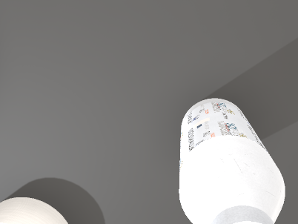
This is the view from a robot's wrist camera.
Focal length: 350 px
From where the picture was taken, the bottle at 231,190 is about 17 cm away.
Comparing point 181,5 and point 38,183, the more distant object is point 38,183.
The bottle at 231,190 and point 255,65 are 16 cm apart.
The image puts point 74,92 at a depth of 32 cm.
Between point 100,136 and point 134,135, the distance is 3 cm.
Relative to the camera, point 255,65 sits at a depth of 30 cm.
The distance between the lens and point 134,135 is 32 cm.
